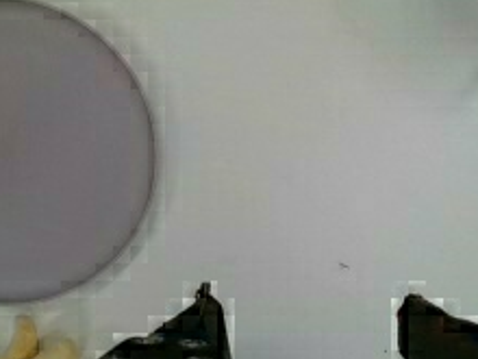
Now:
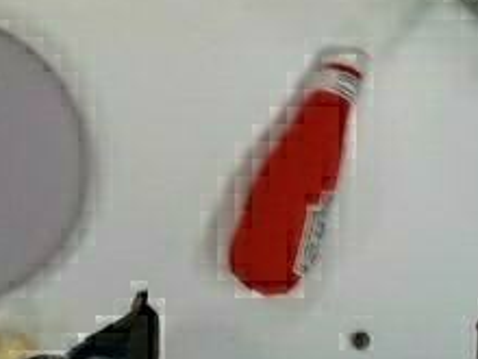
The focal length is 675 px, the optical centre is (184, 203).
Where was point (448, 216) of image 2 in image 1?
[325, 174]
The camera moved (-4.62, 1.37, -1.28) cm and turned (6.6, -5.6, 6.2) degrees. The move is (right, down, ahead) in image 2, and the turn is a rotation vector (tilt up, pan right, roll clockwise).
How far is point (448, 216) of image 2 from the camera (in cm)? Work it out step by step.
Same point in image 1: (325, 174)
Lens distortion: small
Corrected for the turn = (325, 174) rotated by (-6.6, 5.6, -6.2) degrees = (396, 233)
Shift in x = 396 - 448 = -52 px
Pixels from centre = 396 - 184 = 212 px
Depth = (focal length * move right - pixels from centre * move ahead) / shift = (675 * (-4.62) - 212 * (-1.28)) / (-52) = (-3118.5 - (-271.36)) / (-52) = -2847.14 / (-52) = 54.8 cm
